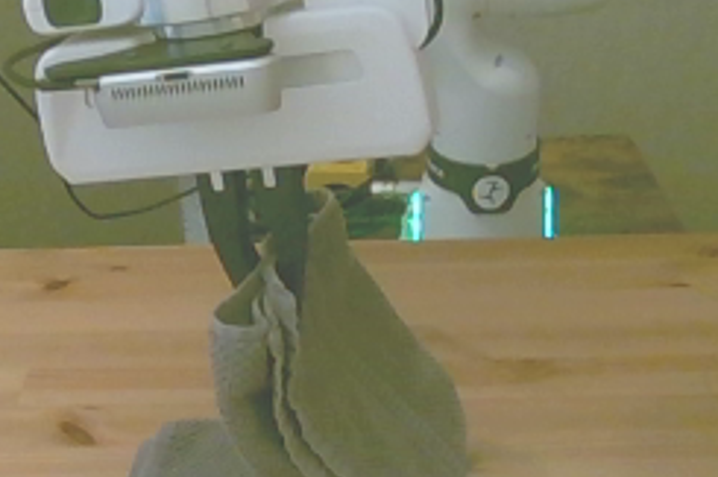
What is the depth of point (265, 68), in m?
0.552
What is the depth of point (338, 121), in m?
0.553
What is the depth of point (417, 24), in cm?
53.8
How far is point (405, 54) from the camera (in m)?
0.533
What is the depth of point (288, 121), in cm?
55.9
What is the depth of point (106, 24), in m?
0.540
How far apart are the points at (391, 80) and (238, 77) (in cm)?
7.5
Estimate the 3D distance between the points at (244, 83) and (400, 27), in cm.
8.0
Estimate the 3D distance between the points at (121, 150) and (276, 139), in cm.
8.3
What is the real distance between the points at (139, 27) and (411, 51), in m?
0.131
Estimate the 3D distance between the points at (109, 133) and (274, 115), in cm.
8.7
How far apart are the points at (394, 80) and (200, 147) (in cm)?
10.4
